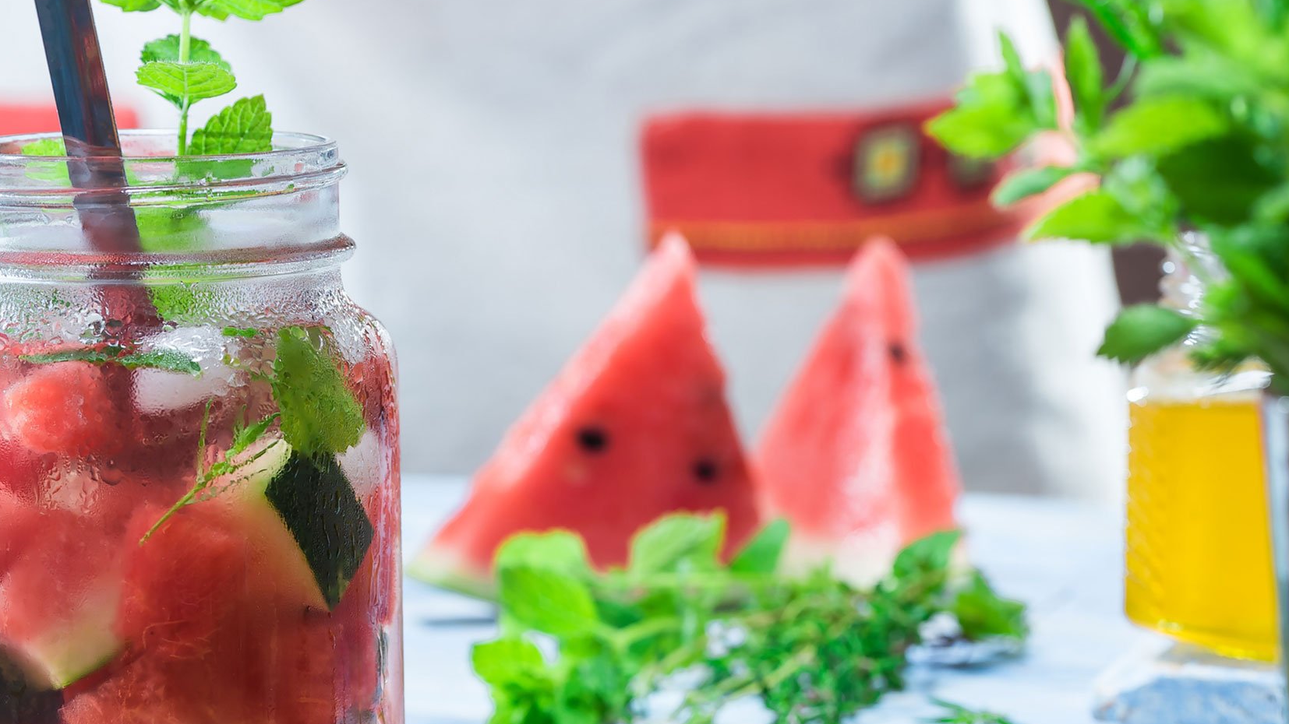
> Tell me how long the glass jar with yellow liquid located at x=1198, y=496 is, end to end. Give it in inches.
Around 3.4 in long.
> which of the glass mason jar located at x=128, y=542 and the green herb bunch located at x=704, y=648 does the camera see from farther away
The green herb bunch is further away.
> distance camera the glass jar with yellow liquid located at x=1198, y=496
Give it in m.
About 0.596 m from the camera.
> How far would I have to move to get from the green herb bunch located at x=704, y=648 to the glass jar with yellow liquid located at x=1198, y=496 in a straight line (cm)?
My estimate is 11.7 cm.
